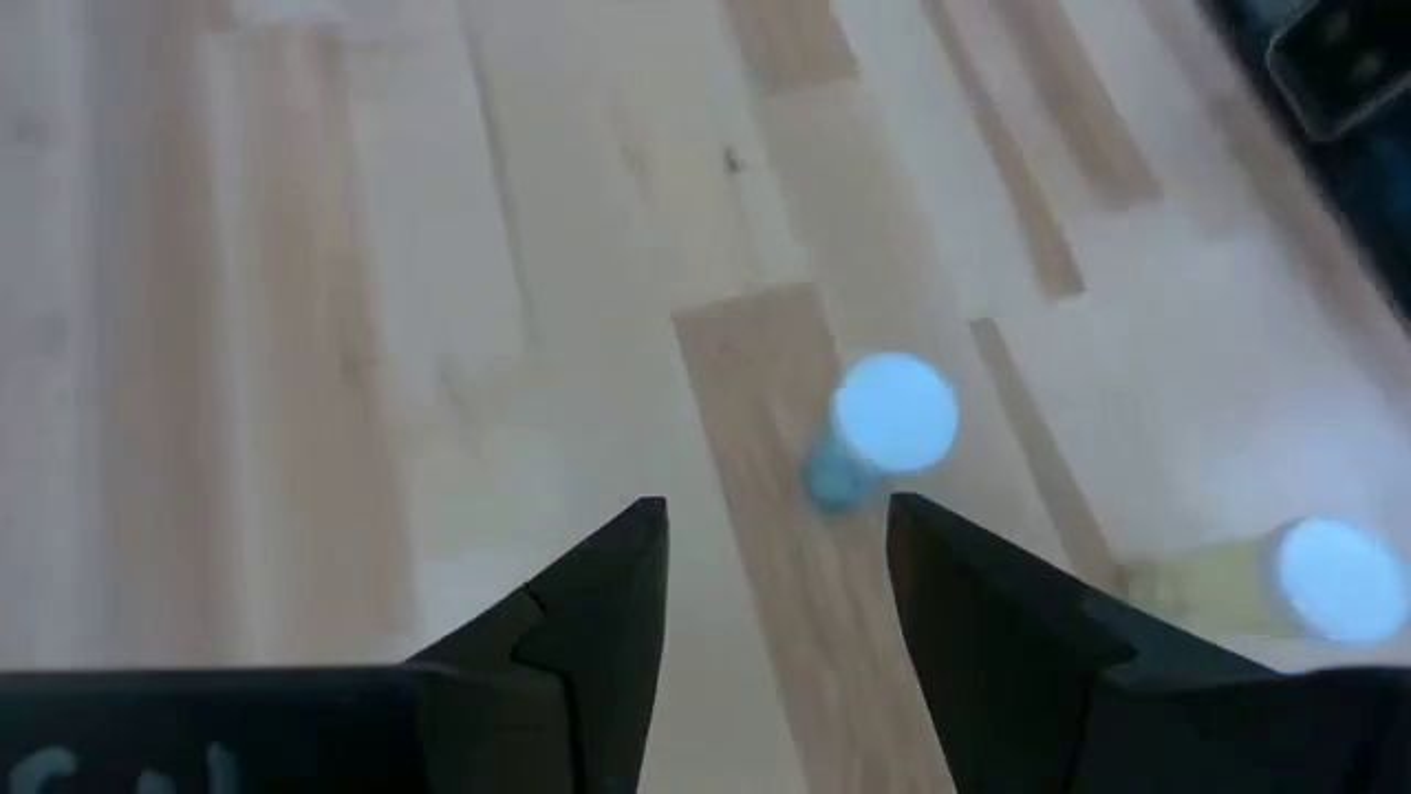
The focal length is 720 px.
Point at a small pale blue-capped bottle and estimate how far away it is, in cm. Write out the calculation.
Position in the image: (894, 415)
Opposite edges: (845, 381), (899, 474)
Apparent size = √((899 − 845)² + (474 − 381)²) = 108 px
Actual size ≈ 2.3 cm
Distance = focal length × actual size / apparent size = 720 × 2.3 / 108 = 15.3 cm
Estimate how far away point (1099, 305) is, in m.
0.235
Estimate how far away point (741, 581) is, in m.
0.201
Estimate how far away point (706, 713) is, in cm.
18.9
